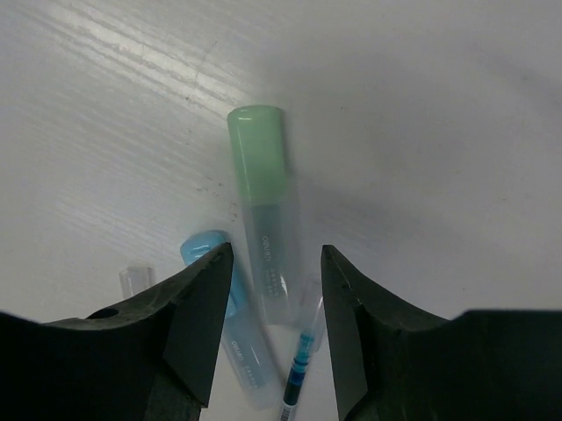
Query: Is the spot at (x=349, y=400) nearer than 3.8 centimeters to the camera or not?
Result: nope
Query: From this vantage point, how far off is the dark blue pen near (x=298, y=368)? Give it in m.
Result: 0.209 meters
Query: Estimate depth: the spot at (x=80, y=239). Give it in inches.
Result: 7.2 inches
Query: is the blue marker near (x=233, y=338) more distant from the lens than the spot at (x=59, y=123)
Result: yep
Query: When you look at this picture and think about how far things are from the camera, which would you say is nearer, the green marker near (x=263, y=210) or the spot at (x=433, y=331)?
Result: the spot at (x=433, y=331)
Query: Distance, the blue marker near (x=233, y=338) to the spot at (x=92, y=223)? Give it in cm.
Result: 10.2 centimeters
